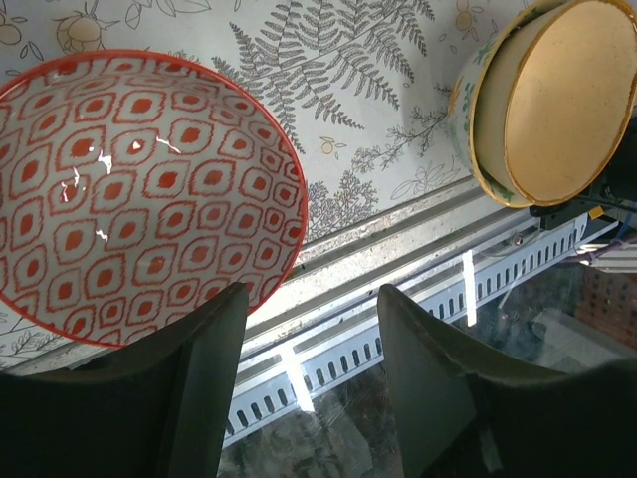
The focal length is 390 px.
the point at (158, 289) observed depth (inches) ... 7.3
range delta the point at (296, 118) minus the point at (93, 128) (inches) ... 2.8
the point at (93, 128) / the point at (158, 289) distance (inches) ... 3.0
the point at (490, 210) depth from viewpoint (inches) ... 12.9
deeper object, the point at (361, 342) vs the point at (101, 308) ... point at (361, 342)
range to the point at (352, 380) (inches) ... 12.7
